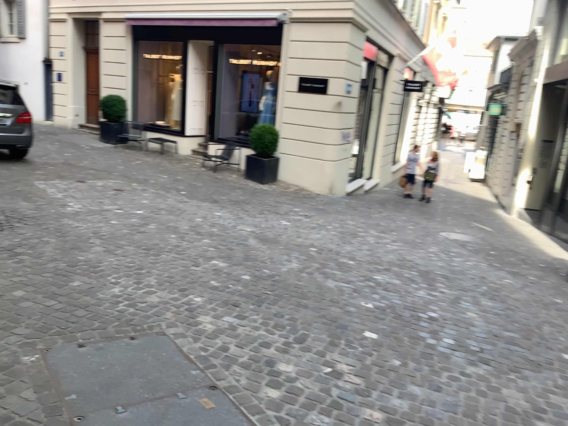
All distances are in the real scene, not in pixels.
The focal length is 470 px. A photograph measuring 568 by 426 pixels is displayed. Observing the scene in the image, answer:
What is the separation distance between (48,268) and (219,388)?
2.18 m

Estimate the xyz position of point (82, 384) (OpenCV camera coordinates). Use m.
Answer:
(-0.96, 0.83, 2.31)

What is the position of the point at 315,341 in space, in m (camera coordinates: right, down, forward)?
(0.24, 0.85, 3.12)

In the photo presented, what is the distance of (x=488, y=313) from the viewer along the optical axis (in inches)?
166

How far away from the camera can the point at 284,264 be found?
191 inches

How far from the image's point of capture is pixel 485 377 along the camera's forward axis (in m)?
2.92

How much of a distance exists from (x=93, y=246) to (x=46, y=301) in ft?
4.75

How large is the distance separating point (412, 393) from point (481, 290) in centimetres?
268

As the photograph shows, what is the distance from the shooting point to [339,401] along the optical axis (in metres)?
2.44

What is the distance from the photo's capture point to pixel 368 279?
4.73 meters

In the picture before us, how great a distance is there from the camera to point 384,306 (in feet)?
13.1

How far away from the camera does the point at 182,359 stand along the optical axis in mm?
2680

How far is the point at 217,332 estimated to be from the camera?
3076mm

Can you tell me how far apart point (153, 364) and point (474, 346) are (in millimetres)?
2243

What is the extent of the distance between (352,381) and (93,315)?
67.9 inches

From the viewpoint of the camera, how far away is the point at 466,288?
193 inches

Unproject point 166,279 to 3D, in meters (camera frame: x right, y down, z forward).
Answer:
(-0.94, 0.55, 3.95)
